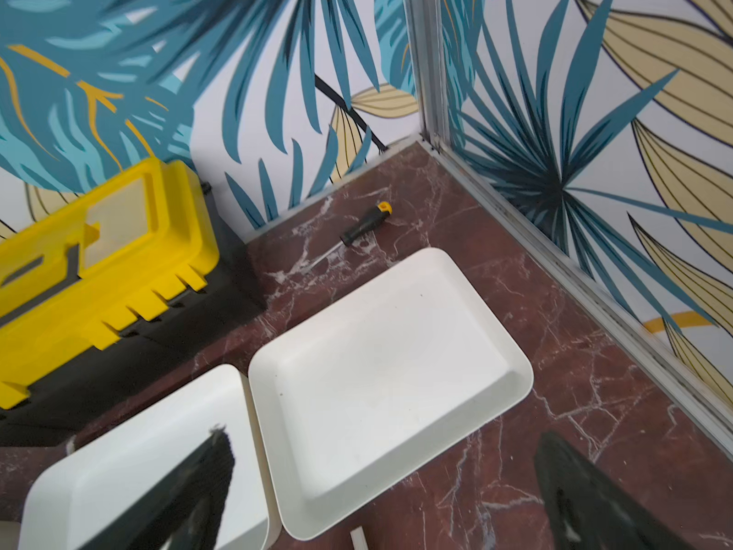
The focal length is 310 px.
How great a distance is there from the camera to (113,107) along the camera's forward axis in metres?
0.373

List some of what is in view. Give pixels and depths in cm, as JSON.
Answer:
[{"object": "screwdriver", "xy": [366, 223], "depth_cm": 45.8}]

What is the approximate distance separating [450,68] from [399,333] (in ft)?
1.243

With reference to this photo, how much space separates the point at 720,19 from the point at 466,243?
27.6 centimetres

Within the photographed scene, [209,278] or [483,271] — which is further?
[483,271]

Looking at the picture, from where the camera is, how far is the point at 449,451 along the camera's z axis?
0.313 metres

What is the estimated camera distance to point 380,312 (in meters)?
0.397

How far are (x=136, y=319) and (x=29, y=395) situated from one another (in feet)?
0.421

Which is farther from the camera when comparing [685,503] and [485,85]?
[485,85]

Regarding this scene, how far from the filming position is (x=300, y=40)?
404 mm

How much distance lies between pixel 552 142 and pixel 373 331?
29.6 centimetres

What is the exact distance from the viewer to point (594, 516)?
6.9 centimetres

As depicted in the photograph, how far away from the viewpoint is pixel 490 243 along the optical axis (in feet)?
1.337

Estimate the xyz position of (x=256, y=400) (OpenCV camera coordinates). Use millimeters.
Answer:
(-120, 129, 350)

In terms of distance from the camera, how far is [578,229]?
37.5cm

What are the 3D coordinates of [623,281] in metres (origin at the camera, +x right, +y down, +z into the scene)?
(0.305, 0.007, 0.350)

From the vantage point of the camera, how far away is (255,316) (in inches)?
17.60

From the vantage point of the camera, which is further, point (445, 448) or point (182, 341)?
point (182, 341)
